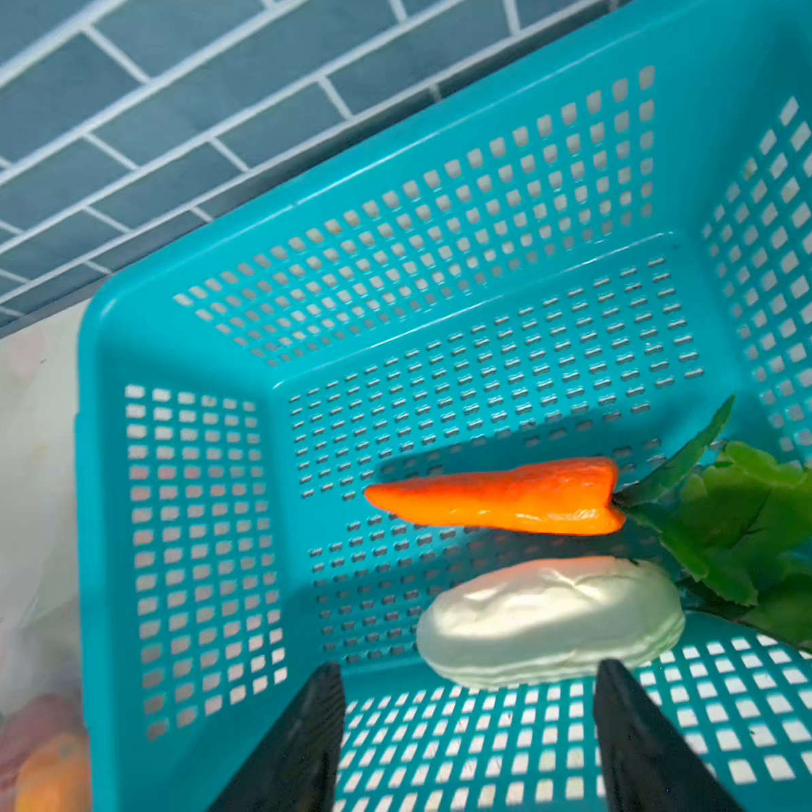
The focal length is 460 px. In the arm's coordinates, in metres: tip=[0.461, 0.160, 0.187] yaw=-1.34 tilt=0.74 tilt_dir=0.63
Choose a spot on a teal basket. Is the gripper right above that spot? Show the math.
Teal basket: pixel (96, 492)
Going straight down, the gripper lands at: (546, 602)
Error right in the picture ≈ -0.207 m
Error up in the picture ≈ 0.047 m
Picture right, in the arm's axes = (cos(yaw), sin(yaw)) = (cos(-1.34), sin(-1.34)) = (0.229, -0.973)
Picture up, in the arm's axes = (-sin(yaw), cos(yaw)) = (0.973, 0.229)
Move = error right × picture right + error up × picture up = -0.207 × (0.229, -0.973) + 0.047 × (0.973, 0.229) = (-0.002, 0.212) m
Target = tip + move = (0.461, 0.160) + (-0.002, 0.212) = (0.459, 0.372) m
Distance to move = √((-0.002)² + 0.212²) = 0.212 m
Lined up (within 0.02 m)? 0.212 ≥ 0.02, so no
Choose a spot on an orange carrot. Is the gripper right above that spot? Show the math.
Orange carrot: pixel (503, 496)
Going straight down, the gripper lands at: (546, 602)
Error right in the picture ≈ -0.021 m
Error up in the picture ≈ 0.044 m
Picture right, in the arm's axes = (cos(yaw), sin(yaw)) = (cos(-1.34), sin(-1.34)) = (0.229, -0.973)
Picture up, in the arm's axes = (-sin(yaw), cos(yaw)) = (0.973, 0.229)
Move = error right × picture right + error up × picture up = -0.021 × (0.229, -0.973) + 0.044 × (0.973, 0.229) = (0.038, 0.031) m
Target = tip + move = (0.461, 0.160) + (0.038, 0.031) = (0.499, 0.191) m
Distance to move = √(0.038² + 0.031²) = 0.049 m
Lined up (within 0.02 m)? 0.049 ≥ 0.02, so no
